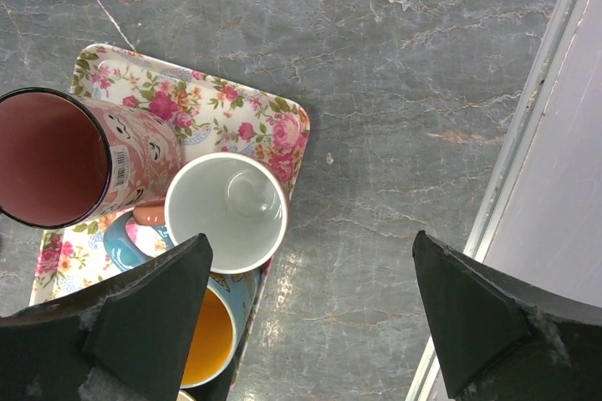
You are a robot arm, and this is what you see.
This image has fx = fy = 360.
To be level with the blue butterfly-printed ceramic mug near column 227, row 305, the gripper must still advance 1.5 centimeters.
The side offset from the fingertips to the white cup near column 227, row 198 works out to 7.7 centimeters left.
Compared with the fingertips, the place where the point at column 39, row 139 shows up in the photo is higher.
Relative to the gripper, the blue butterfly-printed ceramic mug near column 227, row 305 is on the left.
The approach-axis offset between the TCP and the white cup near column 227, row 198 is 12.5 centimeters.
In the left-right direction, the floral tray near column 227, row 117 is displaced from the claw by 7.9 centimeters left.
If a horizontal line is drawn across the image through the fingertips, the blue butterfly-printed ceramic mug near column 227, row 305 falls below it.
